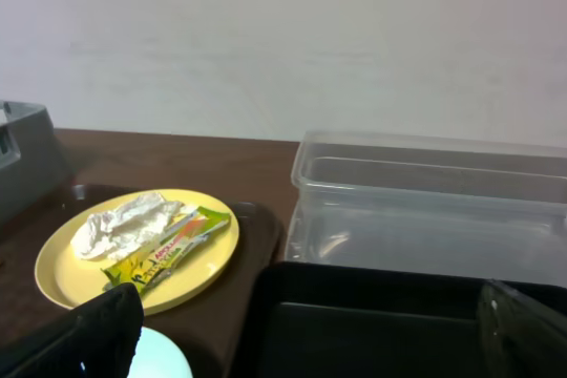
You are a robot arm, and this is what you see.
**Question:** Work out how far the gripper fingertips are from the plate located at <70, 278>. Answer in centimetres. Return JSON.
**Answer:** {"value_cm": 30.5}

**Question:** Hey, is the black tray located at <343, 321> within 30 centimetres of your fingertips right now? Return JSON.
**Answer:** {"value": true}

